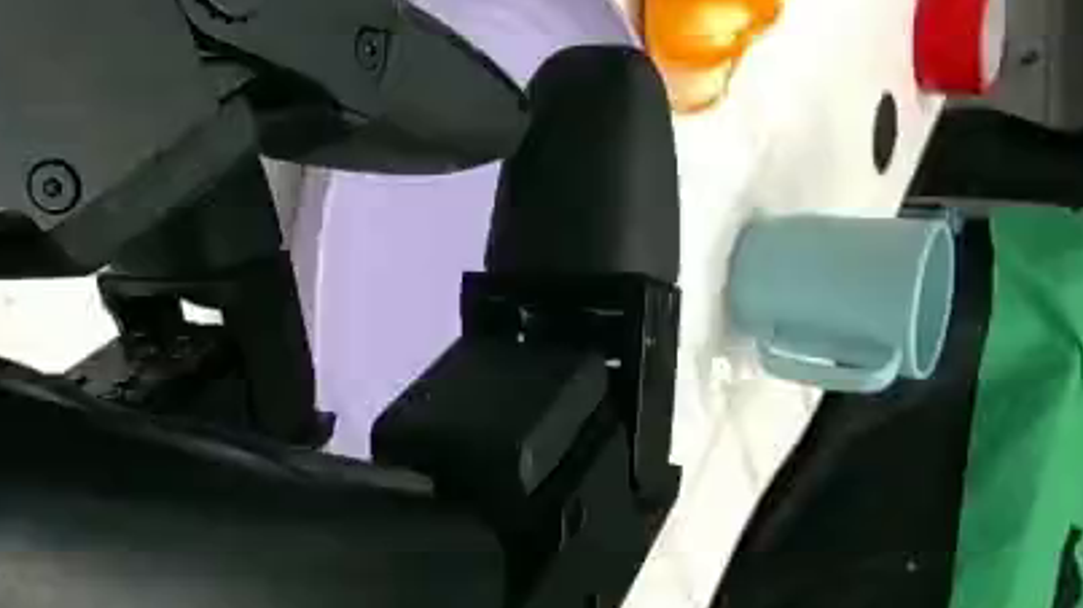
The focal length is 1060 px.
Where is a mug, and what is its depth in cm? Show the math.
Location: (845, 297)
Edge pixels: (726, 299), (949, 308)
Size in the image = sqrt((949 - 726)^2 + (308 - 299)^2) = 223 px
Physical size: about 11.2 cm
Distance = focal length * physical size / size in the image = 1060 * 11.2 / 223 = 53.2 cm
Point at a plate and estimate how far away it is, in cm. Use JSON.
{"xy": [466, 200], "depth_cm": 33.5}
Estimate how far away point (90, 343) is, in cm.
23.5
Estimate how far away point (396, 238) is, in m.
0.309
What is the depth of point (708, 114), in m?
0.496
